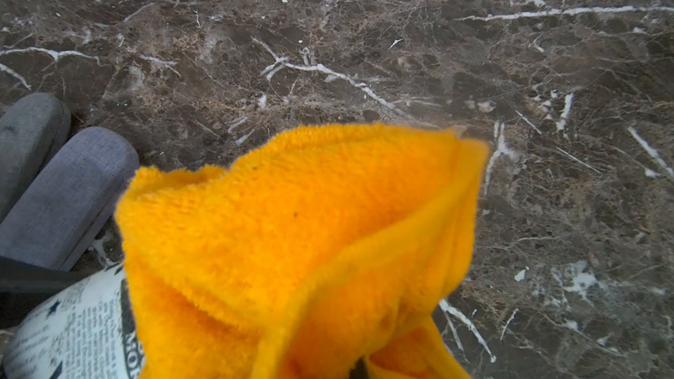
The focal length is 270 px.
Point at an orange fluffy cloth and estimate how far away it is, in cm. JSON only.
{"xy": [298, 255], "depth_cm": 6.9}
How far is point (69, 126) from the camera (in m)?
0.287
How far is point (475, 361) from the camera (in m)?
0.215
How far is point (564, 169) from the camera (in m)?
0.243
